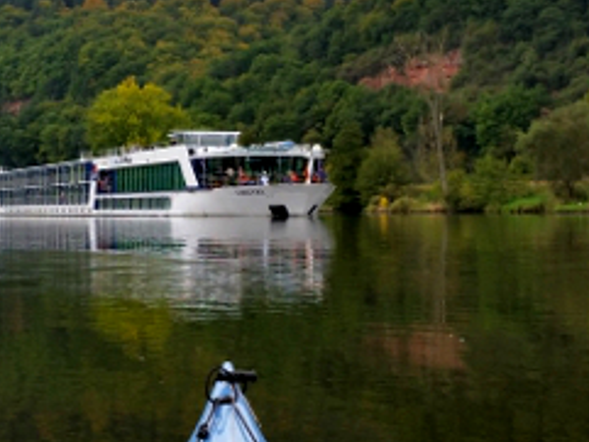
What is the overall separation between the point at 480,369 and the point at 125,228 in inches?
2019

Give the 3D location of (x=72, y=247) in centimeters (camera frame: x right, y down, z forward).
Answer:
(-860, 105, 4343)

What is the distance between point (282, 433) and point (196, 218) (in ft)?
222

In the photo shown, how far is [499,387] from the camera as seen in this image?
1295cm

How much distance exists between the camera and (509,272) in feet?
94.2

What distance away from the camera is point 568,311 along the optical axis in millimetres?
20113

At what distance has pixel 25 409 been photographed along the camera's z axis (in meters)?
11.4

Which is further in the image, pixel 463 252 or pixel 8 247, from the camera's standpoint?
pixel 8 247

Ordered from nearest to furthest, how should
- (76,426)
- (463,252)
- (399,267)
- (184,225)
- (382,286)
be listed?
(76,426)
(382,286)
(399,267)
(463,252)
(184,225)

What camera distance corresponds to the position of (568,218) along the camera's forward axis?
74.4m

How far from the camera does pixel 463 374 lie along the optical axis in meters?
13.7

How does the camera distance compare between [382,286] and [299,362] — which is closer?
[299,362]

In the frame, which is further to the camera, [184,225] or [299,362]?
[184,225]

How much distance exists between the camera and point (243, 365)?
14.2 meters

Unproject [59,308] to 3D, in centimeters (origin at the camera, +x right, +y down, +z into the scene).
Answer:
(-426, 160, 2040)

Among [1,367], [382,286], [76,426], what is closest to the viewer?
[76,426]

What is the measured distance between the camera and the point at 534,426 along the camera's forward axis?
1100 centimetres

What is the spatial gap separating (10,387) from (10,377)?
602mm

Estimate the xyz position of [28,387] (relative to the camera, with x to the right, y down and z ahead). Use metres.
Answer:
(-2.98, 1.86, 12.55)

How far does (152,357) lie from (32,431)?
13.8 ft

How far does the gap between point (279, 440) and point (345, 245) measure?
3162 centimetres

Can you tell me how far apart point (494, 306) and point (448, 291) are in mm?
2622

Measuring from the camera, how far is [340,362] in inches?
567
